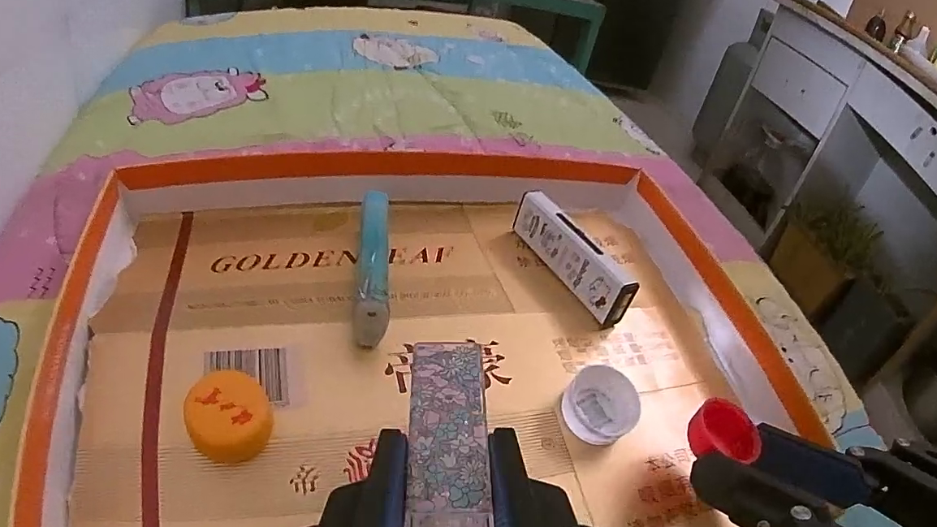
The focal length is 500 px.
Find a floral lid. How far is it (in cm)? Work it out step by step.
Pixel: (448, 420)
Edge pixels: (409, 427), (486, 427)
Apparent size = 486 − 409 = 77 px
Actual size ≈ 1.9 cm
Distance from the camera = focal length × actual size / apparent size = 500 × 1.9 / 77 = 12.3 cm
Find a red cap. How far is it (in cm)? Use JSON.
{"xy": [725, 430], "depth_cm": 16.7}
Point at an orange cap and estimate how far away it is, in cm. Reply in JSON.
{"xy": [228, 416], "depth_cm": 14.5}
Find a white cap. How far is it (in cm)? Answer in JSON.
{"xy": [599, 405], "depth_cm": 18.4}
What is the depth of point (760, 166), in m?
1.256
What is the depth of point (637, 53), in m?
1.885
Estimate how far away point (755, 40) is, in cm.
129.4
